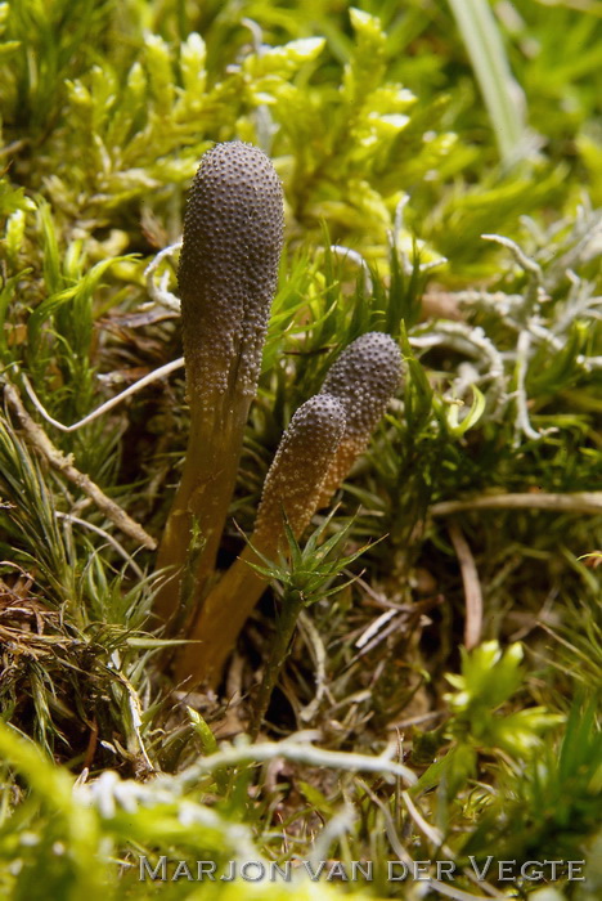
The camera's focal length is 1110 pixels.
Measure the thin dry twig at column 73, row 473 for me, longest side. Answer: About 19 mm
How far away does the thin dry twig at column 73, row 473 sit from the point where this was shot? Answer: About 96 mm
